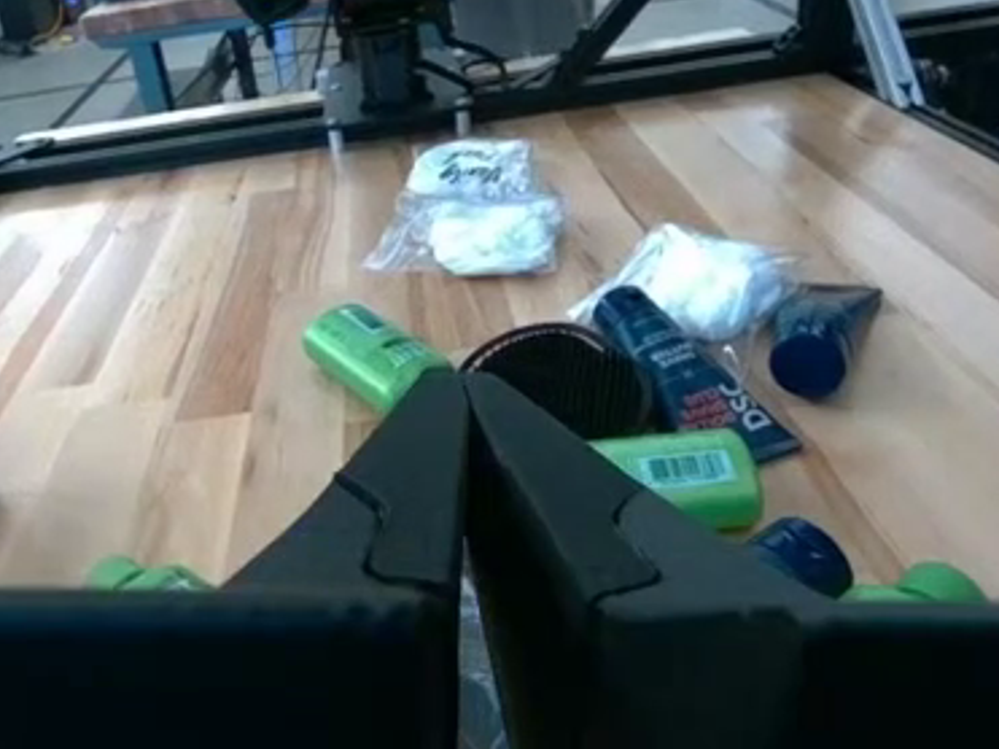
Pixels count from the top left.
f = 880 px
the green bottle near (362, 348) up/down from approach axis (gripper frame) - Down by 11.4 cm.
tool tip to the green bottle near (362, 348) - 29.5 cm.
